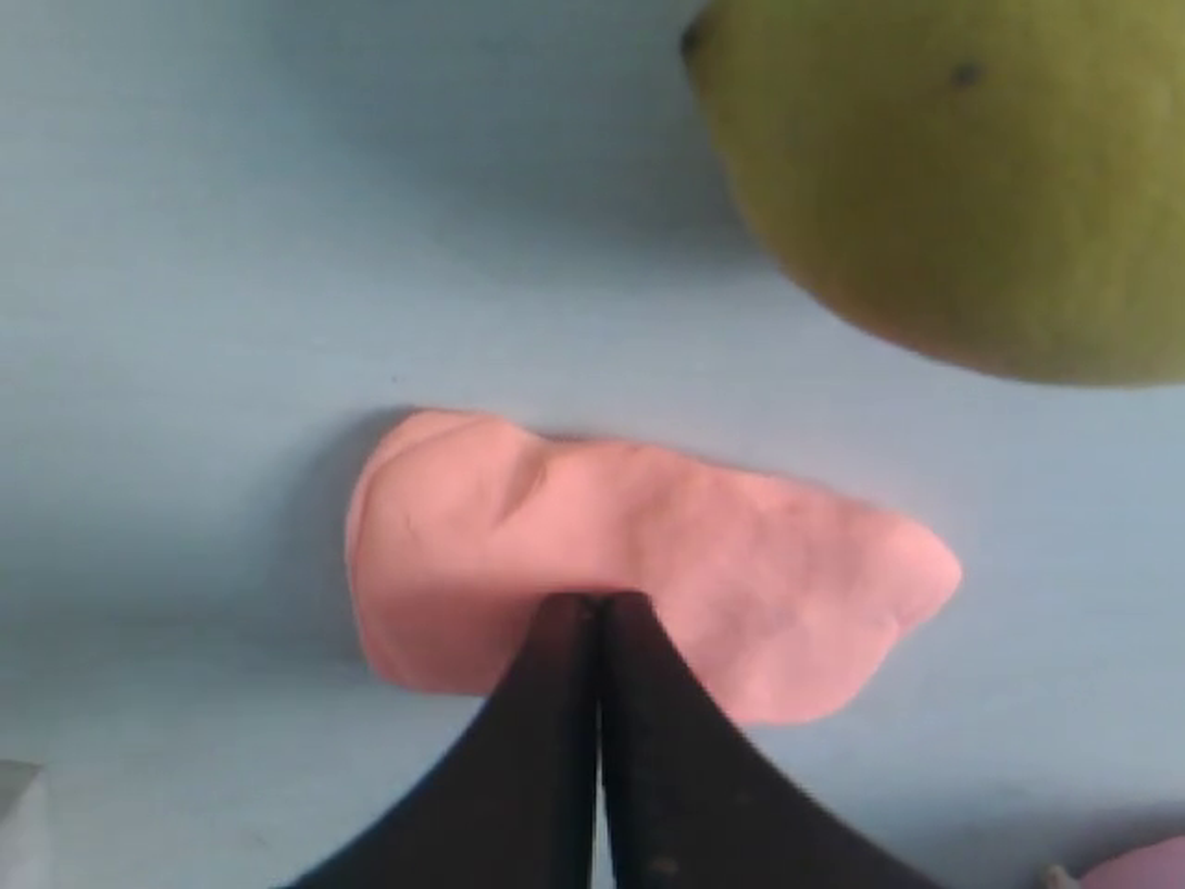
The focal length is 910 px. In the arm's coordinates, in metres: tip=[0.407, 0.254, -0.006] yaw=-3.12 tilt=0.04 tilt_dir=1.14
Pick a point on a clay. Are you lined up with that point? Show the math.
Clay: pixel (787, 584)
Where the gripper would land: (600, 607)
Gap right in the image ≈ 0.024 m
Gap up in the image ≈ 0.009 m
Image right, in the arm's axes = (cos(yaw), sin(yaw)) = (cos(-3.12), sin(-3.12)) = (-1.000, -0.022)
Image up, in the arm's axes = (-sin(yaw), cos(yaw)) = (0.022, -1.000)
Move = gap right × image right + gap up × image up = 0.024 × (-1.000, -0.022) + 0.009 × (0.022, -1.000) = (-0.024, -0.010) m
Goal = tip + move = (0.407, 0.254) + (-0.024, -0.010) = (0.383, 0.244) m
Length of the move = √((-0.024)² + (-0.010)²) = 0.026 m
Lined up (within 0.02 m)? 0.026 ≥ 0.02, so no
